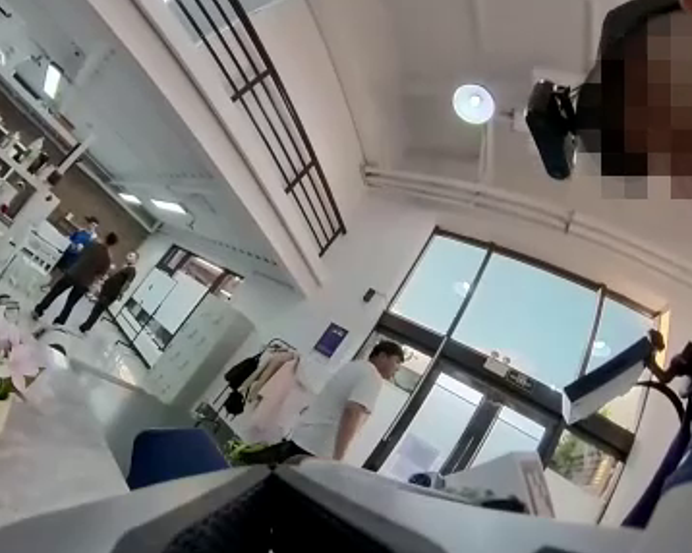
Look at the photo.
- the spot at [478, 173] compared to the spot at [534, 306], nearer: spot at [534, 306]
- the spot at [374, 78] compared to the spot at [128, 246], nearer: spot at [374, 78]
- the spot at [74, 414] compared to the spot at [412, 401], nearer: spot at [74, 414]
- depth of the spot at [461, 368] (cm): 357
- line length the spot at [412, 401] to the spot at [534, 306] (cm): 212
